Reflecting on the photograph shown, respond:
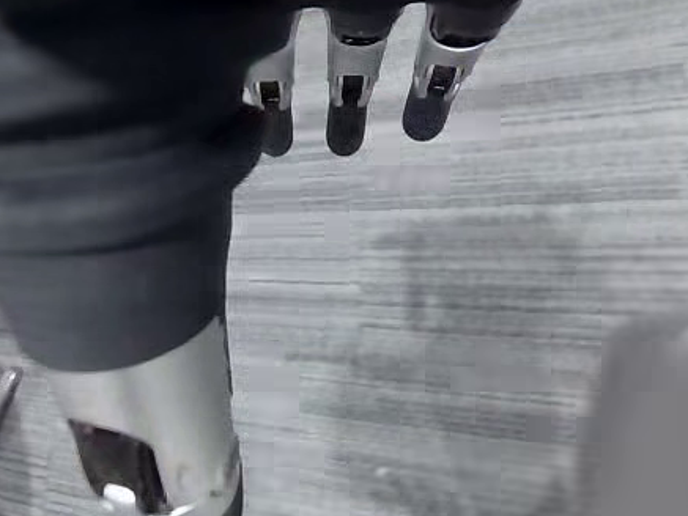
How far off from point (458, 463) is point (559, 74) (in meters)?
0.46

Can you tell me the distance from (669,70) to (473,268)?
300 mm

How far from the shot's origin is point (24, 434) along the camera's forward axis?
69.8 centimetres

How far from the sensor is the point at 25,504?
674mm

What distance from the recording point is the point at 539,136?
22.75 inches

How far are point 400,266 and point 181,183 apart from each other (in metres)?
0.56

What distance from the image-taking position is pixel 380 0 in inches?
2.59

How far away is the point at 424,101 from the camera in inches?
6.32

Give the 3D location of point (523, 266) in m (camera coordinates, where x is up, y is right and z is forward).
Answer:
(-0.008, 0.198, 0.562)

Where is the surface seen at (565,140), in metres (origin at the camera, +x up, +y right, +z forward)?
(0.135, 0.250, 0.570)

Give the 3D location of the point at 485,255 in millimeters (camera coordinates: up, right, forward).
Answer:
(4, 161, 574)

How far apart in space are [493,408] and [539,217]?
217 millimetres

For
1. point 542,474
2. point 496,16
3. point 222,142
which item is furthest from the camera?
point 542,474

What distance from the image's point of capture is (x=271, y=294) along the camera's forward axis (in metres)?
0.63

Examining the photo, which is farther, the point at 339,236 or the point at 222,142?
the point at 339,236

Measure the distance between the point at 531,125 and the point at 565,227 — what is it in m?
0.13

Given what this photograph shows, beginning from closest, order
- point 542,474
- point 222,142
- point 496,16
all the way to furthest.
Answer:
point 222,142 < point 496,16 < point 542,474

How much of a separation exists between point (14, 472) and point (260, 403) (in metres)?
0.43

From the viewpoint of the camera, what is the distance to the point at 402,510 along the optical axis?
0.55 metres

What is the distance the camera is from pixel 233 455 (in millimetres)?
67

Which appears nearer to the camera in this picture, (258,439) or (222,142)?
(222,142)

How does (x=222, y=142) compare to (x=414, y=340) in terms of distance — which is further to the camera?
(x=414, y=340)

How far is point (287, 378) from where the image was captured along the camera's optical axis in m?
0.61
